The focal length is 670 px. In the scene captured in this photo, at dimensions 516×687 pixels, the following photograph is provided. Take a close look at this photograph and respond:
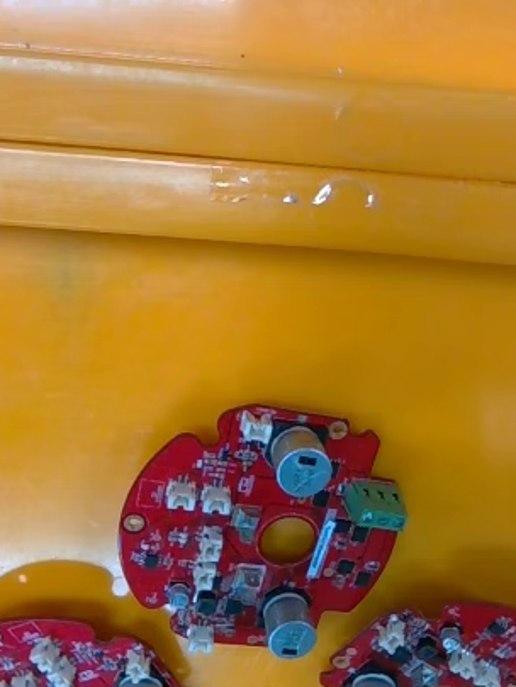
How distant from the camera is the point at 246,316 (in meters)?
0.20

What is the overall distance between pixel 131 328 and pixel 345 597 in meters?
0.12

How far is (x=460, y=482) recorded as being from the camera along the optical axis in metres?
0.21

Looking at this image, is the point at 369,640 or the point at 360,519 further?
the point at 369,640

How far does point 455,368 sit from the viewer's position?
20.0 cm

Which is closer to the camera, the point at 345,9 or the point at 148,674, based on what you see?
the point at 345,9

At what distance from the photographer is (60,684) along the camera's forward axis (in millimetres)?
223

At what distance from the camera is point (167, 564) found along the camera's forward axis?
21.0 cm

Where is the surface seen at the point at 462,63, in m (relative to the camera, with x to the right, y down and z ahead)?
(0.053, -0.073, 0.177)

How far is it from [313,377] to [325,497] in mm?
40

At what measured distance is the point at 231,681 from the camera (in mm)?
238

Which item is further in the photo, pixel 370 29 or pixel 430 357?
pixel 430 357

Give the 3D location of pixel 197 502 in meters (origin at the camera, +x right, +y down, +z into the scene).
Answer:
(-0.019, 0.049, 0.203)

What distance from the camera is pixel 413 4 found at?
0.570ft

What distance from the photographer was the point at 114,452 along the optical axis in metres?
0.21

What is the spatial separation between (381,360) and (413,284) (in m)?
0.02

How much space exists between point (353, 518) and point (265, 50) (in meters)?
0.13

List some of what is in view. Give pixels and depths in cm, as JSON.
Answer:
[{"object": "bin", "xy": [51, 379], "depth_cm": 20.2}]
